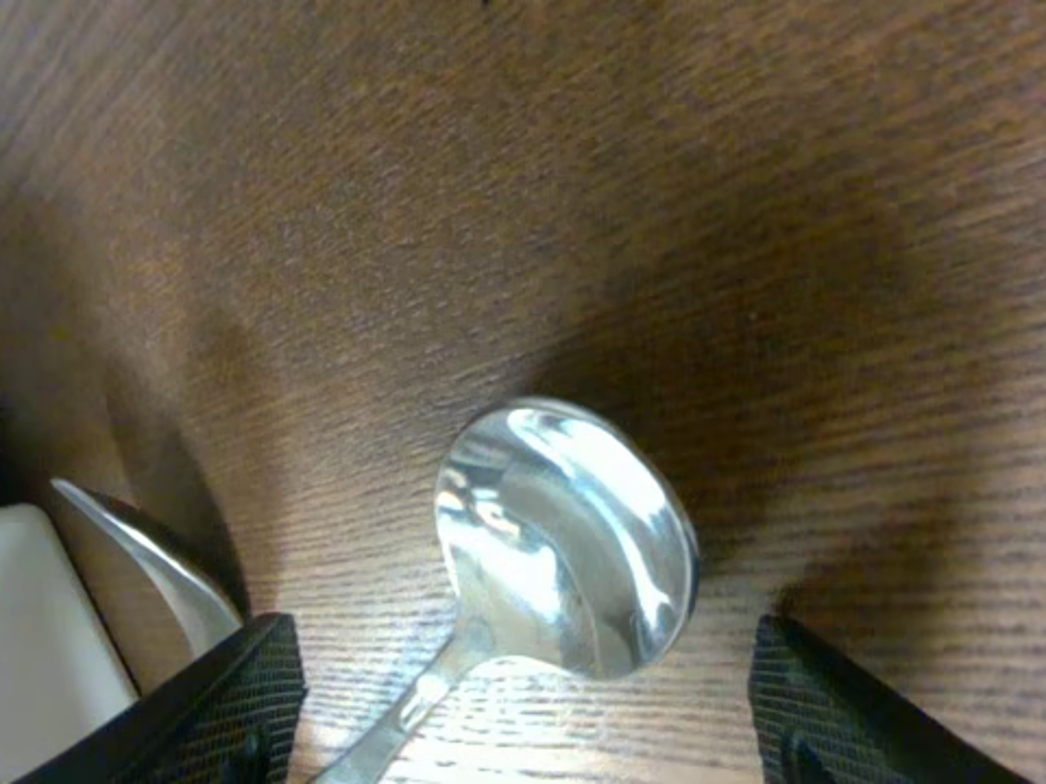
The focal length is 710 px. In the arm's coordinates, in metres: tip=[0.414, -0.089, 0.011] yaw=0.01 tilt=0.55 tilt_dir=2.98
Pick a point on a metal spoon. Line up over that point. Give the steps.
Metal spoon: pixel (565, 534)
Where the gripper would land: (547, 616)
Gap right in the image ~ 0.003 m
Gap up in the image ~ 0.015 m
Image right, in the arm's axes = (cos(yaw), sin(yaw)) = (cos(0.01), sin(0.01)) = (1.000, 0.010)
Image up, in the arm's axes = (-sin(yaw), cos(yaw)) = (-0.010, 1.000)
Move = gap right * image right + gap up * image up = 0.003 * (1.000, 0.010) + 0.015 * (-0.010, 1.000) = (0.003, 0.015) m
Target = tip + move = (0.414, -0.089) + (0.003, 0.015) = (0.417, -0.074) m
Distance to move = sqrt(0.003**2 + 0.015**2) = 0.015 m
Already lined up (within 0.02 m)? 0.015 < 0.02, so yes
